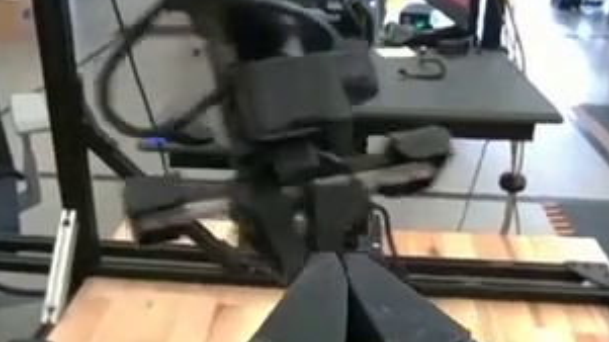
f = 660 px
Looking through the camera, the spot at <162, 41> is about 5.2 m away.
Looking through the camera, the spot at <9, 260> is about 1.0 m away.
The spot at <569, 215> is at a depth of 3.0 m.
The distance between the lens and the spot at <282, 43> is 0.4 m.
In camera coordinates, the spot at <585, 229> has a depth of 2.9 m.
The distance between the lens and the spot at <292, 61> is 0.3 m.
